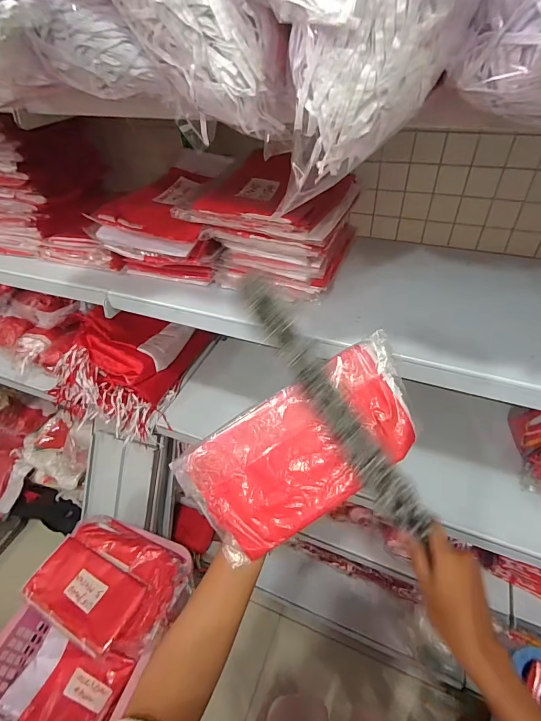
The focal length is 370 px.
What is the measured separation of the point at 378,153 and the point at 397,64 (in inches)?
20.10

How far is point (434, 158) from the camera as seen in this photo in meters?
0.648

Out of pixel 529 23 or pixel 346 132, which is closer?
pixel 529 23

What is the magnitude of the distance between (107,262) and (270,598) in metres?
1.139

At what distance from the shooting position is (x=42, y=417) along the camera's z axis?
1.415m

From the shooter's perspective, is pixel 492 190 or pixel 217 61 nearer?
pixel 217 61

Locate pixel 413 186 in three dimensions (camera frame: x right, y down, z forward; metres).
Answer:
(0.267, -0.323, 0.693)

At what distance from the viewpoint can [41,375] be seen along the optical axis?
1.038 meters

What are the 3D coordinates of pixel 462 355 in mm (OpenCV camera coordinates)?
(260, -7, 505)

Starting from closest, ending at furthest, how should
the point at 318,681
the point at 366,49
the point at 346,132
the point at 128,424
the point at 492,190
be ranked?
the point at 366,49
the point at 346,132
the point at 492,190
the point at 128,424
the point at 318,681

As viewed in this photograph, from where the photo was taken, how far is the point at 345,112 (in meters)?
0.243

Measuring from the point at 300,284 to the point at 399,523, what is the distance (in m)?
0.354

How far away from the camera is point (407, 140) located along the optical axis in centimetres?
64.4

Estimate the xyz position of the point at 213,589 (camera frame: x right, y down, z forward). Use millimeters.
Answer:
(-61, 244, 396)

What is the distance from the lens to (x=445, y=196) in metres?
0.680

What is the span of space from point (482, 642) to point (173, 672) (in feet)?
0.977

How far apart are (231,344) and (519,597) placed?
908 mm

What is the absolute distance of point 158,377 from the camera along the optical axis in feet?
2.917

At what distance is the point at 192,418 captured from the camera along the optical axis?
2.977ft

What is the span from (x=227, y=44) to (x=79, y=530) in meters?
0.946

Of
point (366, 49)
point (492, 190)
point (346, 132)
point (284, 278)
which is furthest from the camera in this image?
point (492, 190)

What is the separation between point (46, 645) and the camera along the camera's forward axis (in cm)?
79.9
